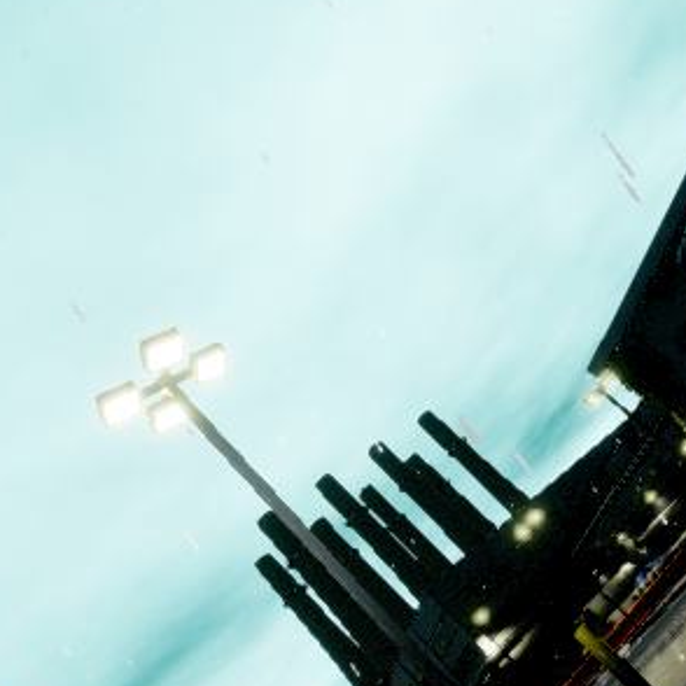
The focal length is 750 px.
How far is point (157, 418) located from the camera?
15.3 meters

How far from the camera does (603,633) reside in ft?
166

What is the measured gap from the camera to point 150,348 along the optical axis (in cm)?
1390

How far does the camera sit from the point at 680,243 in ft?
104

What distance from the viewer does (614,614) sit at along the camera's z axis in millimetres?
49353

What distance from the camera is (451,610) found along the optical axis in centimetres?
6237

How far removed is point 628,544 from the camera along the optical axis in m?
55.1

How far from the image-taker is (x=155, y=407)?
15239 mm

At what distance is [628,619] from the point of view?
145ft
